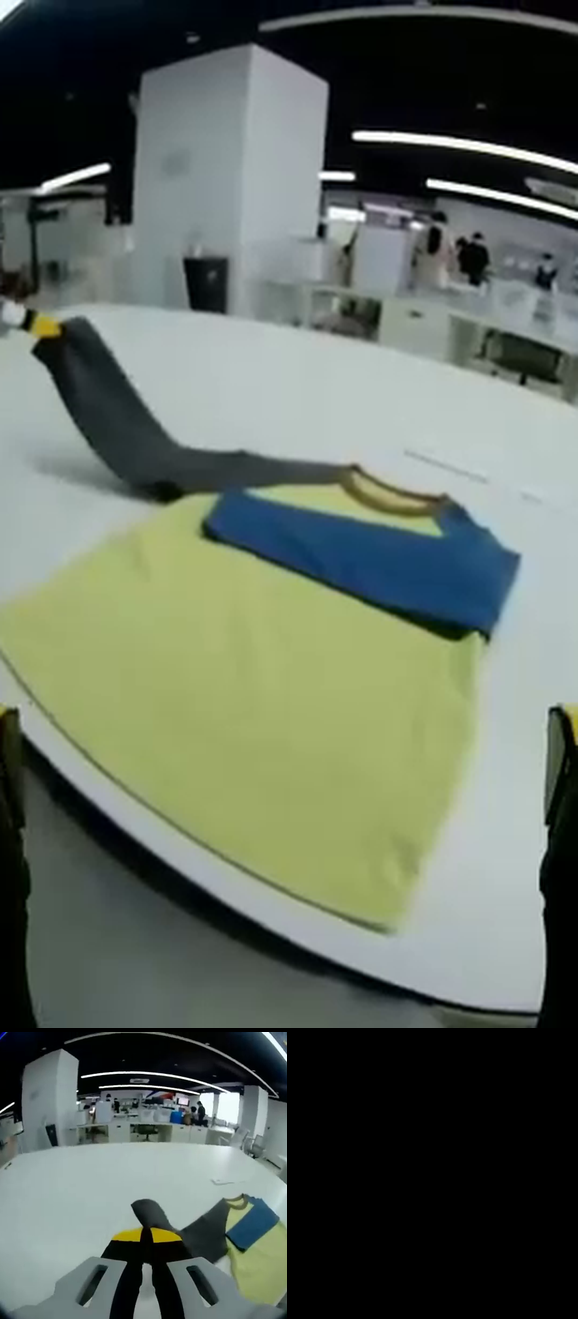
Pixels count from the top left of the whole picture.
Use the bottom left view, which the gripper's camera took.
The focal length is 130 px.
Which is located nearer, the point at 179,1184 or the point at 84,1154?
the point at 179,1184

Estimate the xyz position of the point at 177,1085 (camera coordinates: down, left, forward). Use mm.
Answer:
(-5200, -1944, 5836)

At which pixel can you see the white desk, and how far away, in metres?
(68, 1193), 0.423 metres

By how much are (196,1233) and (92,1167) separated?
0.547 meters

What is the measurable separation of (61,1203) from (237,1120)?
692.5 centimetres

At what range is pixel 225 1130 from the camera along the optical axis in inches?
99.12

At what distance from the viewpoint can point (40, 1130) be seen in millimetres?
1597

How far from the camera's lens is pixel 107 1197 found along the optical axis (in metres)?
0.417

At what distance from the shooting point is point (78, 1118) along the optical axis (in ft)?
6.479

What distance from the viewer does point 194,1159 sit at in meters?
0.732

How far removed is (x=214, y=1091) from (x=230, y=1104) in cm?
131.3

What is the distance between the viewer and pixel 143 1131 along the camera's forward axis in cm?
308.1

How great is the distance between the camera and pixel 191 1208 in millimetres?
377

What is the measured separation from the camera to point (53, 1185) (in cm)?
45.7

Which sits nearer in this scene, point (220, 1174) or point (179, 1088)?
point (220, 1174)

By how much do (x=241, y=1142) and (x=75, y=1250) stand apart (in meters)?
2.858

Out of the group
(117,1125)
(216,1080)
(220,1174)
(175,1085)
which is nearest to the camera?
(220,1174)

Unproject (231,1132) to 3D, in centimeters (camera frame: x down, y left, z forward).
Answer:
(-111.0, -226.3, 253.5)
